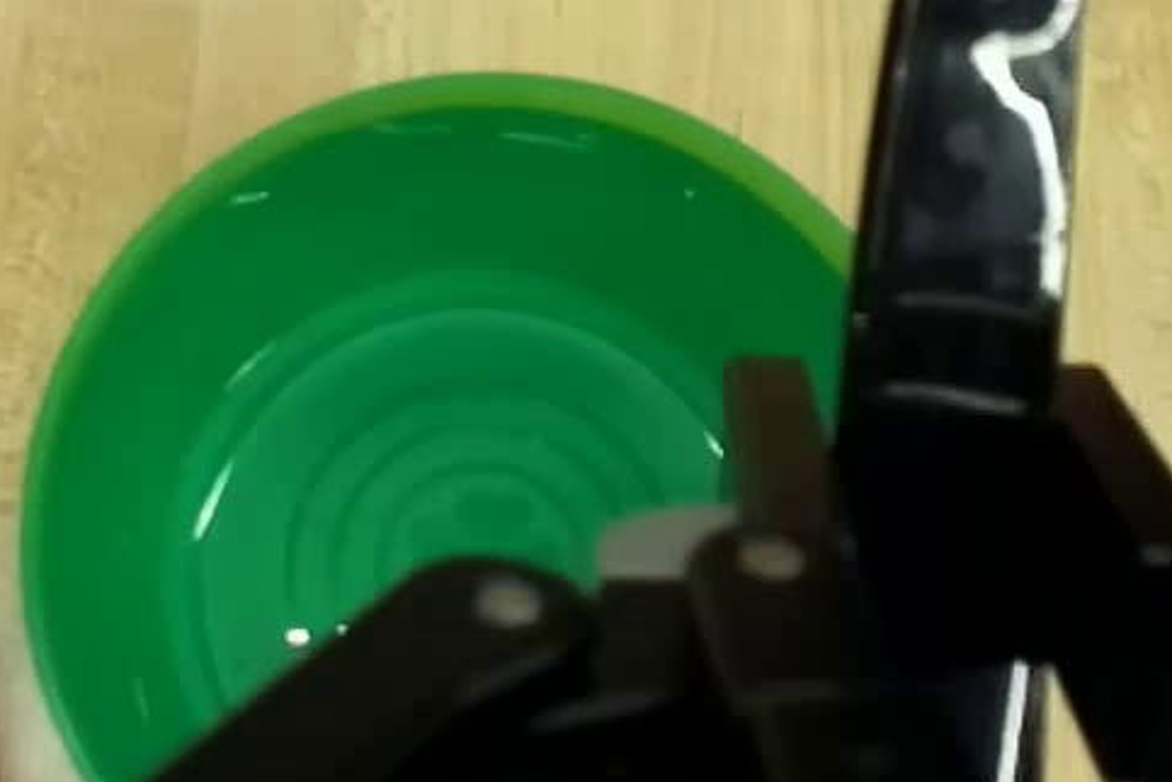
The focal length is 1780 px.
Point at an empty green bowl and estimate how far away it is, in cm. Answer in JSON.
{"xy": [437, 363], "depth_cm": 27.3}
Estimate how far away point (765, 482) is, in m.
0.142
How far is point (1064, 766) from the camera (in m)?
0.281
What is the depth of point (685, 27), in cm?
31.6
